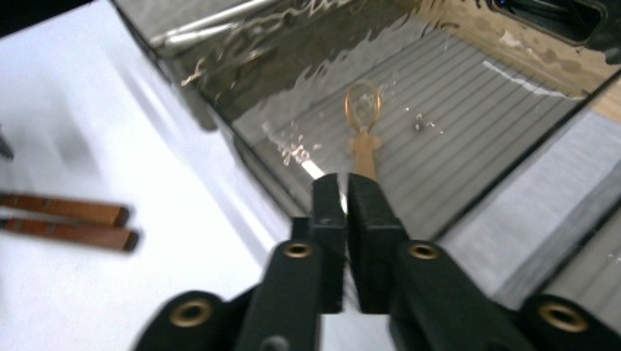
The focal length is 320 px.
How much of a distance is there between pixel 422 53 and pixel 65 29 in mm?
397

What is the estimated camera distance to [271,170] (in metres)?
0.239

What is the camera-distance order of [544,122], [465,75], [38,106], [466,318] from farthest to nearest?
1. [38,106]
2. [465,75]
3. [544,122]
4. [466,318]

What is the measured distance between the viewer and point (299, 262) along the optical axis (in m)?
0.066

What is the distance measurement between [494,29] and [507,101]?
2.94 inches

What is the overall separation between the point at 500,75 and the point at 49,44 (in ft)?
1.528

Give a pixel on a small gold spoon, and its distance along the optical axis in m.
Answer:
[363,122], 0.257 m

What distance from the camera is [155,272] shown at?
20.7cm

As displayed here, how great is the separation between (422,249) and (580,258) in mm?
186

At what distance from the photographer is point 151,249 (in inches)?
8.51

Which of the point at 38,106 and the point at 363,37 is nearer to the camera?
the point at 363,37

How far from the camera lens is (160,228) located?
22.4 centimetres

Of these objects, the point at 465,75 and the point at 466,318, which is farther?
the point at 465,75

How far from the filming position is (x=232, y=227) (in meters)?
0.219

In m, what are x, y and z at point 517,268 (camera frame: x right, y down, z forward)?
(0.125, 0.055, 0.190)

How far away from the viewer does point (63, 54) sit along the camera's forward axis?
34.0 cm

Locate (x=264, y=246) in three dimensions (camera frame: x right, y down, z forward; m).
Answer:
(-0.030, 0.046, 0.210)

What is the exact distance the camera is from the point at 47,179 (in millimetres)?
255
